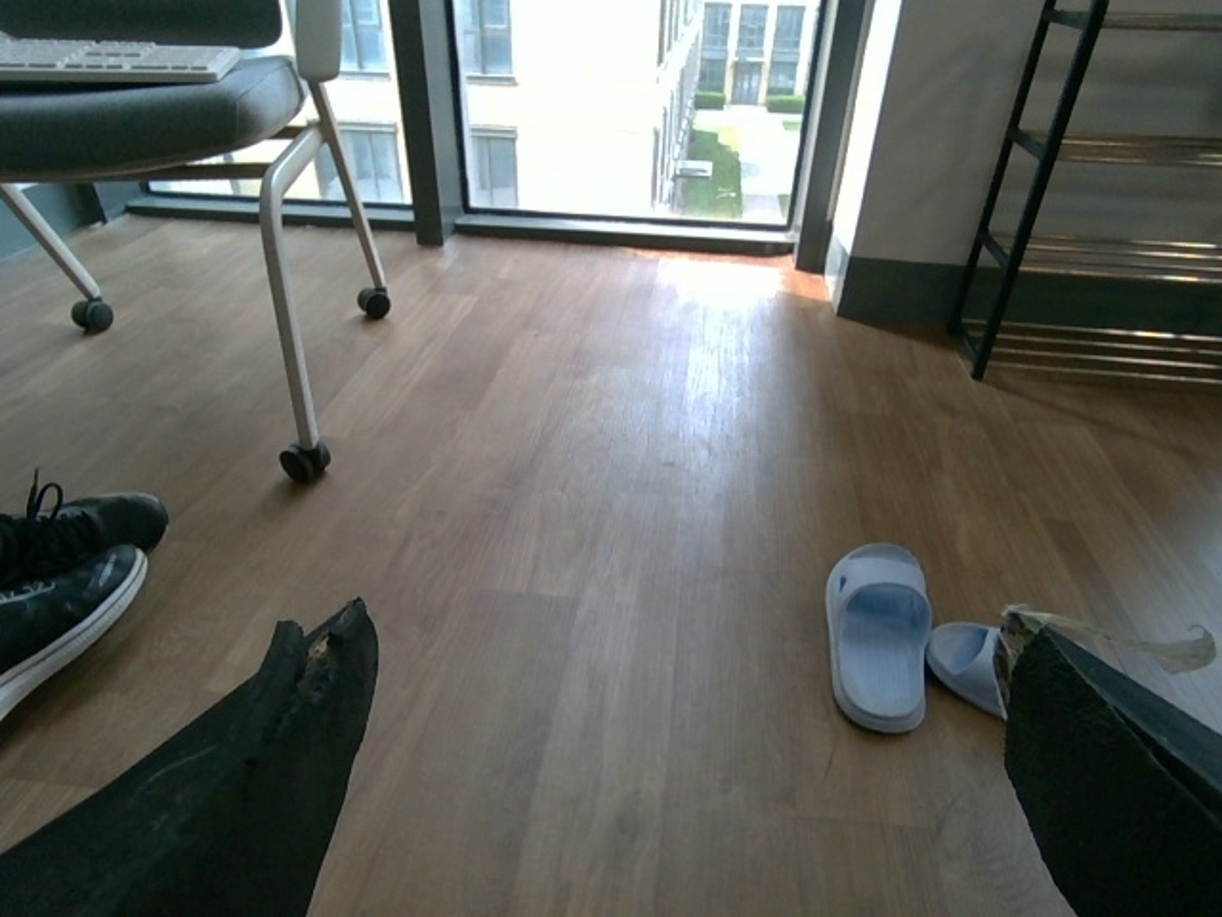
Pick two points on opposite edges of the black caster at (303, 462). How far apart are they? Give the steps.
Real size ≈ 5.5 cm
Edge pixels: (282, 464), (329, 461)
Size in pixels = √((329 − 282)² + (464 − 461)²) = 47 px
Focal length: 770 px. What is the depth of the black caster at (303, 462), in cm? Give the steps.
Distance from the camera = focal length × real size / size in pixels = 770 × 5.5 / 47 = 90.1 cm
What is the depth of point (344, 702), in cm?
8.6
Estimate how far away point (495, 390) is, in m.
1.163
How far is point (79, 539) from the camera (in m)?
0.765
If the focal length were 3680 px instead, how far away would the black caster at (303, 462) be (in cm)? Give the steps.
Distance from the camera = focal length × real size / size in pixels = 3680 × 5.5 / 47 = 430.6 cm
